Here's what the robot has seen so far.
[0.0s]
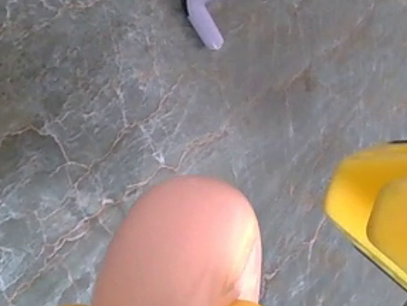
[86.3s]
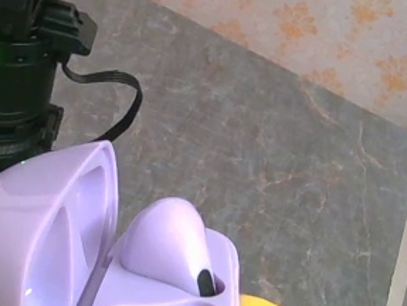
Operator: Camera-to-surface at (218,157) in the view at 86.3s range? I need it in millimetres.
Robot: 539
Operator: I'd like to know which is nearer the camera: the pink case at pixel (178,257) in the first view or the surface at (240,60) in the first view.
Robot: pink case at pixel (178,257) in the first view
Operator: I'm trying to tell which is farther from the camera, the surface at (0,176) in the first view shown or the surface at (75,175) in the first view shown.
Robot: surface at (75,175) in the first view shown
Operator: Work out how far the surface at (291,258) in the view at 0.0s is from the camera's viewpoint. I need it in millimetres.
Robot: 282
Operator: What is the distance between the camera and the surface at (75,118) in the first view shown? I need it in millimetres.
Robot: 144
